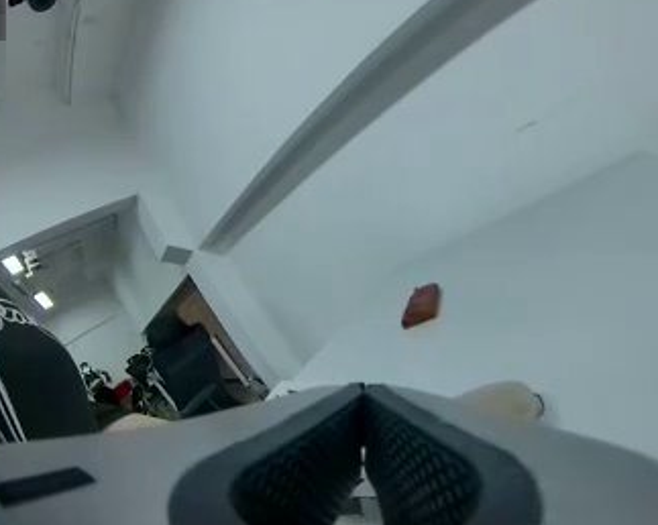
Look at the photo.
Which object lies further away from the lens, the spot at pixel (x=369, y=157) or the spot at pixel (x=626, y=92)? The spot at pixel (x=369, y=157).
closer one? the spot at pixel (x=157, y=348) / the spot at pixel (x=528, y=53) The spot at pixel (x=528, y=53).
How far away does the spot at pixel (x=443, y=314) sit from the point where this was shot? Use centimeters. 62.8 cm.
Which sits in front relative to the camera, the spot at pixel (x=581, y=27) or the spot at pixel (x=192, y=243)? The spot at pixel (x=581, y=27).
